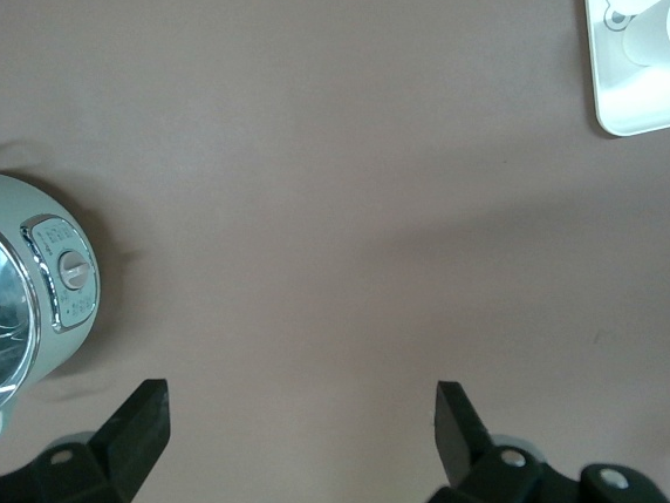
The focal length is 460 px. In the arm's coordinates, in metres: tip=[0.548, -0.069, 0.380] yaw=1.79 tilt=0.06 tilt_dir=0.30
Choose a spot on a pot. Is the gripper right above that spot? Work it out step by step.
Pot: at (6, 298)
Spot straight below the gripper: (320, 237)
Error right in the picture: about -0.318 m
Error up in the picture: about -0.041 m
Picture right, in the arm's axes = (cos(yaw), sin(yaw)) = (cos(1.79), sin(1.79)) = (-0.217, 0.976)
Picture up, in the arm's axes = (-sin(yaw), cos(yaw)) = (-0.976, -0.217)
Move = error right * picture right + error up * picture up = -0.318 * (-0.217, 0.976) + (-0.041) * (-0.976, -0.217) = (0.109, -0.301) m
Target = tip + move = (0.548, -0.069) + (0.109, -0.301) = (0.657, -0.370) m
Distance to move = sqrt(0.109^2 + (-0.301)^2) = 0.320 m
Lined up (within 0.02 m)? 0.320 >= 0.02, so no
